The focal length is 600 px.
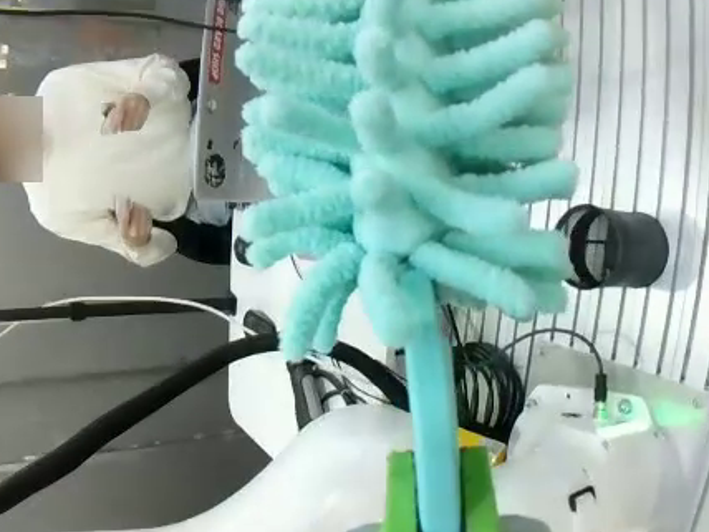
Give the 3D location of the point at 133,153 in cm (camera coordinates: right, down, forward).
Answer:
(-53.3, -28.0, 138.3)

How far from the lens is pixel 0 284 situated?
202.6 centimetres

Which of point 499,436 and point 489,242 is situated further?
point 499,436

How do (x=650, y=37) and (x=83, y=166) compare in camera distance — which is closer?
(x=650, y=37)

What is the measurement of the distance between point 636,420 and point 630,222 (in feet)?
0.619

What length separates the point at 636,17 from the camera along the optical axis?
557 millimetres

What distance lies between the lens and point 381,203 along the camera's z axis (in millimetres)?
109

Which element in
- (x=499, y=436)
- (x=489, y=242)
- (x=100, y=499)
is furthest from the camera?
(x=100, y=499)

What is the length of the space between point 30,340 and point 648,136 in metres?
2.326

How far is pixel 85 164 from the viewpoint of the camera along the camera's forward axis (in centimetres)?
134.7

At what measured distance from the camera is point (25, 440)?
2.220 meters

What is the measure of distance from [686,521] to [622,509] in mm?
102

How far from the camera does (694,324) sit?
19.83 inches

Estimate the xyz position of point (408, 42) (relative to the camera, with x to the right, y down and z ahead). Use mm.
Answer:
(10, -43, 109)

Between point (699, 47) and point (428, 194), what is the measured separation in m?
0.538

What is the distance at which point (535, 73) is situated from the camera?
0.106 m

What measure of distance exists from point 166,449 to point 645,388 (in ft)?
7.544

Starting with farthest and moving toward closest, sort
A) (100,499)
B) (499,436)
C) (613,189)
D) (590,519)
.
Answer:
1. (100,499)
2. (499,436)
3. (613,189)
4. (590,519)

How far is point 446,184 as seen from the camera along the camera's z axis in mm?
111

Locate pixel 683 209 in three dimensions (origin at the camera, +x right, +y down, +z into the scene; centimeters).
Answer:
(31.3, -6.0, 51.7)

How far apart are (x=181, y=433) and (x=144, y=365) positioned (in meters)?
0.341

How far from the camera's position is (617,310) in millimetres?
587
